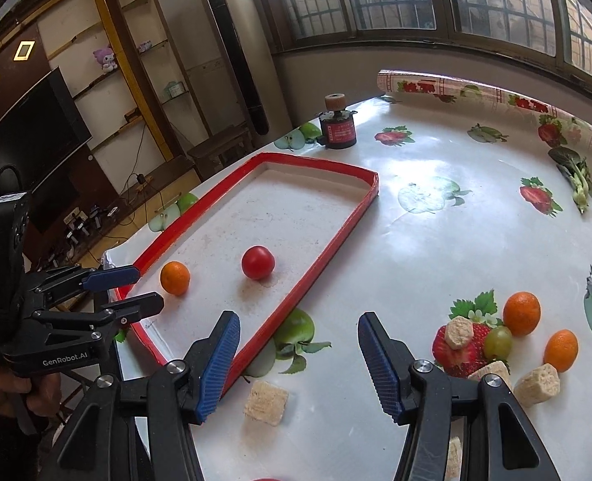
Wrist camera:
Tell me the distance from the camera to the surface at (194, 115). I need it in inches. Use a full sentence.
Along the camera's viewing axis, the surface at (194, 115) is 70.1 inches out.
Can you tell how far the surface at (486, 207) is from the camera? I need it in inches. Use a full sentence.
Seen from the camera, the surface at (486, 207) lies at a depth of 9.7 inches.
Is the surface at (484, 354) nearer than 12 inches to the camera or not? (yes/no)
Yes.
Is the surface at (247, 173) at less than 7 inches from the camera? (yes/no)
No.
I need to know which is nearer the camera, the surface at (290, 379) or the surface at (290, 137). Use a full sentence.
Depth-wise, of the surface at (290, 379) and the surface at (290, 137), the nearer is the surface at (290, 379).
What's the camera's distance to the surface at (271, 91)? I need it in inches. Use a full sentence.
From the viewpoint of this photo, the surface at (271, 91) is 69.3 inches away.
